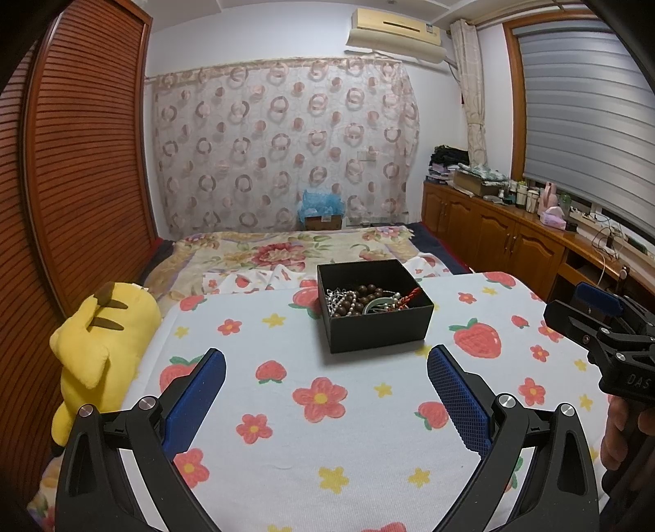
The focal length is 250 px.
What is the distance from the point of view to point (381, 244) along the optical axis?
1.316m

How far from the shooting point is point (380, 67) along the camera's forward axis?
156.7 centimetres

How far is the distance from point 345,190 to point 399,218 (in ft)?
1.852

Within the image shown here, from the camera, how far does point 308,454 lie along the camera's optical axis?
185 mm

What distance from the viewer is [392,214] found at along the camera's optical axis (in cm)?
220.5

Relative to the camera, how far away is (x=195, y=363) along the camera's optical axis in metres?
0.275

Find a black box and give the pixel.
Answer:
(375, 305)

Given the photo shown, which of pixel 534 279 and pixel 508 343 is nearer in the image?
pixel 508 343

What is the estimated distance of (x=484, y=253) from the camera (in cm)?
150.3

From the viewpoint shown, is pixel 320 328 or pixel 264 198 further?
pixel 264 198

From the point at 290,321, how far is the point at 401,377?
0.172 m

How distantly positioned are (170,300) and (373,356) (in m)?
0.771

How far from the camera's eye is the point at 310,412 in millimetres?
225

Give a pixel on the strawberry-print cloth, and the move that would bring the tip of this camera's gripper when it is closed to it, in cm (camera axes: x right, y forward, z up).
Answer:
(369,430), offset (4.0, 7.5, -10.9)

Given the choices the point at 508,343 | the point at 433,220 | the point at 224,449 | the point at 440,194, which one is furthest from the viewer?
the point at 433,220

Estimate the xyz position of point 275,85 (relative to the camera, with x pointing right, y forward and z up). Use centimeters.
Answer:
(-41.6, 156.4, 155.5)

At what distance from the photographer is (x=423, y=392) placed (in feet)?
0.785

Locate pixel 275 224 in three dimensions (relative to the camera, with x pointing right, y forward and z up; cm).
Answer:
(-45.2, 214.8, 47.0)

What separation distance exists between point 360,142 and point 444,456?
7.168 ft
